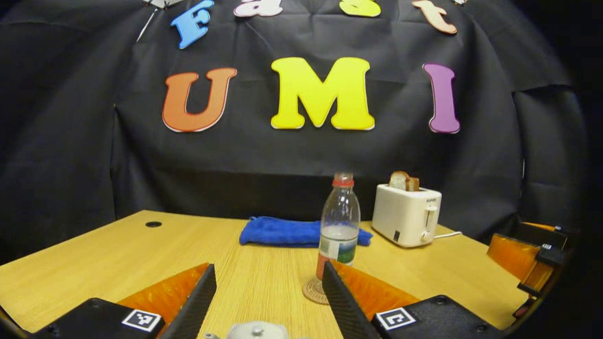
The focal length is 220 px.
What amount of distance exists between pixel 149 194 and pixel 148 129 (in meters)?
0.308

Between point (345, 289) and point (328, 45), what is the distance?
880 mm

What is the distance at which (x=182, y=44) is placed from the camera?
0.748 m

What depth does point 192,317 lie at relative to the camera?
0.075m

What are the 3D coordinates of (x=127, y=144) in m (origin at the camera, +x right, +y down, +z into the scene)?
(-0.746, -0.137, 0.727)

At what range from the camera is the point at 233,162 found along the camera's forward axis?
0.721 m

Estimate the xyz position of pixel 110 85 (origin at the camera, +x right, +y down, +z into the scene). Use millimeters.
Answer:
(-833, -456, 630)

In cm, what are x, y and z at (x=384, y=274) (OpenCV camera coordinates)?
(17.8, 23.8, 37.6)

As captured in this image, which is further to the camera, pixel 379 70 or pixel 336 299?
pixel 379 70

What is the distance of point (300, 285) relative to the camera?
345 mm

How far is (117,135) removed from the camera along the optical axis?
70.0 centimetres

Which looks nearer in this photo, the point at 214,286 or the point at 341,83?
the point at 214,286

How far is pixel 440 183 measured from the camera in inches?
27.24

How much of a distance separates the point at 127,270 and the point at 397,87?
3.213ft

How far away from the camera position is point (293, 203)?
728 millimetres

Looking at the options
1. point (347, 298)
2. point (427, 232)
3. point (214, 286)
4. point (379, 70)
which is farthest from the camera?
point (379, 70)

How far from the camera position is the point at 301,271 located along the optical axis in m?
0.400

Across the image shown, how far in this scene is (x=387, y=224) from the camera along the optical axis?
581 mm

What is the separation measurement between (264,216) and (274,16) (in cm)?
95.7

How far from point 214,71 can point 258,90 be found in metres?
0.230

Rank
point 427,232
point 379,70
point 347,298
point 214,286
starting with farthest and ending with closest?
point 379,70 > point 427,232 > point 214,286 > point 347,298

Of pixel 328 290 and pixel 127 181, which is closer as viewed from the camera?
pixel 328 290

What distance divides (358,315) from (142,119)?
993mm
